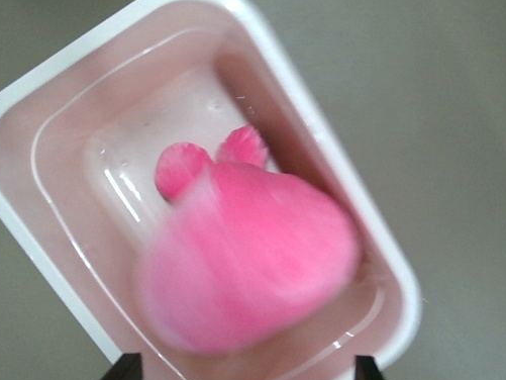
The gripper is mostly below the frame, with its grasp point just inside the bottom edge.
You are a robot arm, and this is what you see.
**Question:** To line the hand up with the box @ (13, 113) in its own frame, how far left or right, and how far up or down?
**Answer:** left: 186 mm and up: 128 mm

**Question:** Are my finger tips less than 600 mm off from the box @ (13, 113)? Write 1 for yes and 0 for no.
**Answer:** 1

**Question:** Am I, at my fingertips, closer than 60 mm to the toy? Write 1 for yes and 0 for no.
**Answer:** 0

